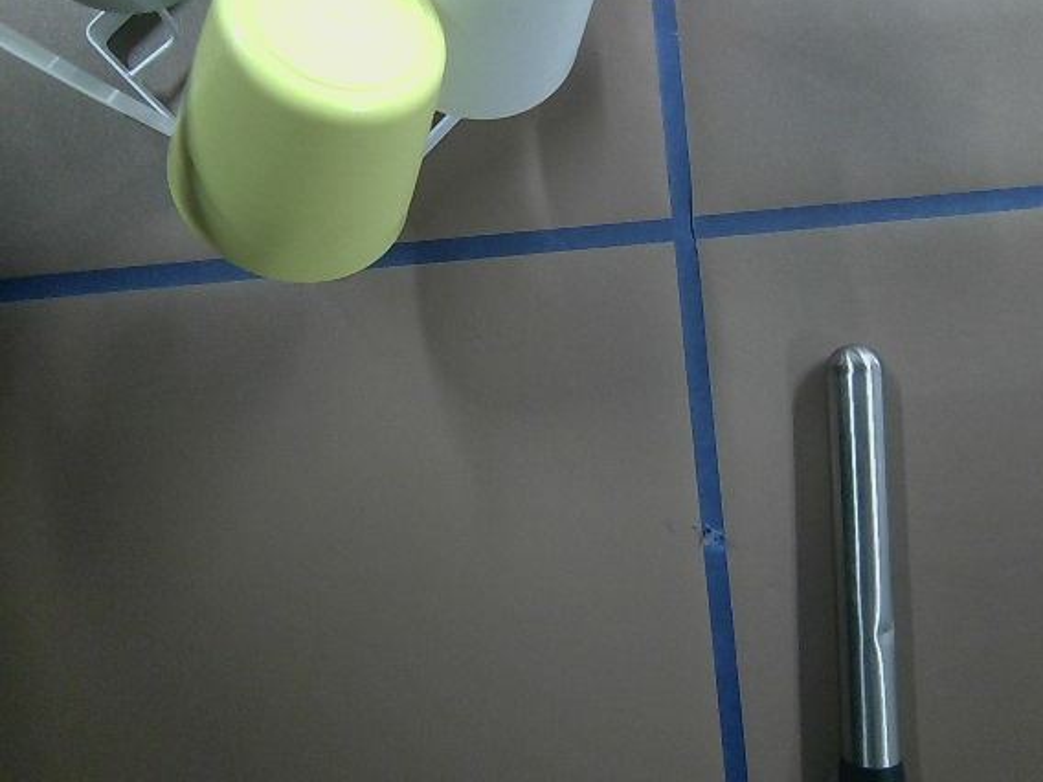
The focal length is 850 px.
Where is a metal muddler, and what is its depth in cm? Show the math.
Position in the image: (871, 746)
Edge pixels: (838, 564), (889, 563)
Size in pixels = sqrt((889 - 838)^2 + (564 - 563)^2) = 51 px
True size ≈ 2.1 cm
Distance from the camera = focal length * true size / size in pixels = 850 * 2.1 / 51 = 35.0 cm
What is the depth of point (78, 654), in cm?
35.5
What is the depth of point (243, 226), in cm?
24.8
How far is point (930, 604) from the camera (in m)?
0.37
